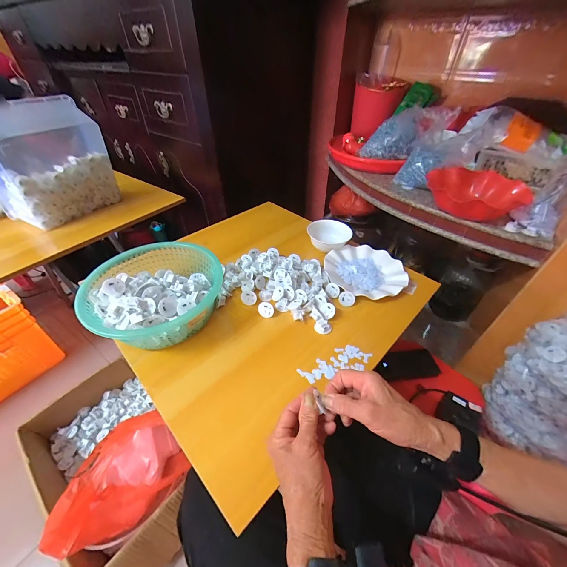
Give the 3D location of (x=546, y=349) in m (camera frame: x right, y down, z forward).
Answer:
(0.533, 0.133, 0.526)

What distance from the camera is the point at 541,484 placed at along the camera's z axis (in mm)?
269

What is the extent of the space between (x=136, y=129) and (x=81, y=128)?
421 mm

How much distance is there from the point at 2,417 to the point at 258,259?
1.208 metres

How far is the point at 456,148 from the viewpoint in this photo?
0.648 metres

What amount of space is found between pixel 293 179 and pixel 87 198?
859 mm

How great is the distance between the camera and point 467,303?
40.26 inches

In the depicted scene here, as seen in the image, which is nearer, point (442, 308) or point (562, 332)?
point (562, 332)

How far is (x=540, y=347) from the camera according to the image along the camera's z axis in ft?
1.761

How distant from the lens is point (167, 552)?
1.842 ft

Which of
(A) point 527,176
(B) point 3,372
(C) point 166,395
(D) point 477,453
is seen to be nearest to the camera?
(D) point 477,453

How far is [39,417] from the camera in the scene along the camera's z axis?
723 mm

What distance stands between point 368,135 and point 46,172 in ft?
4.542

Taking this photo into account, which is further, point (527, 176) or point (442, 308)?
point (442, 308)

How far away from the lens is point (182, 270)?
0.590m

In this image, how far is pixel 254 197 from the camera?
1360 mm

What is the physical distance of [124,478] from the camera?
640 mm

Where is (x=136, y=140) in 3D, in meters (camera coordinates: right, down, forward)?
(-0.651, -0.636, 1.155)

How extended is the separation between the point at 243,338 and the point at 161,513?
0.437m

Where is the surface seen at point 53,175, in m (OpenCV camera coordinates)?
(-0.638, -0.300, 0.721)

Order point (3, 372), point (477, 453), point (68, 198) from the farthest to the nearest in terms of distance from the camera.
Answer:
point (3, 372)
point (68, 198)
point (477, 453)

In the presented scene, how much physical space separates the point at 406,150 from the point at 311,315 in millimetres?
678

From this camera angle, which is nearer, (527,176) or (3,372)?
(527,176)
